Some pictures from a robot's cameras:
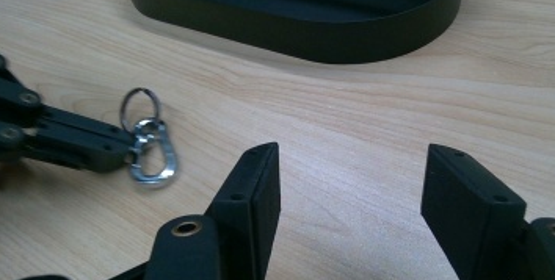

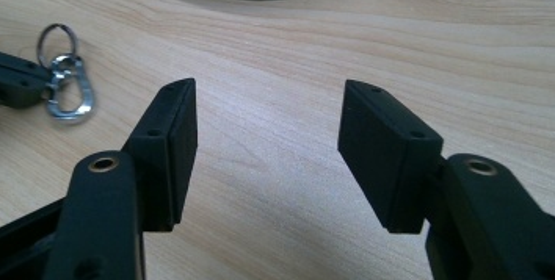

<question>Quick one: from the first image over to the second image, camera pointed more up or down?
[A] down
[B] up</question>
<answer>A</answer>
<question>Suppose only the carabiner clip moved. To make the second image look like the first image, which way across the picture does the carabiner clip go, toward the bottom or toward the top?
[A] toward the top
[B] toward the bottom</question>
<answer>B</answer>
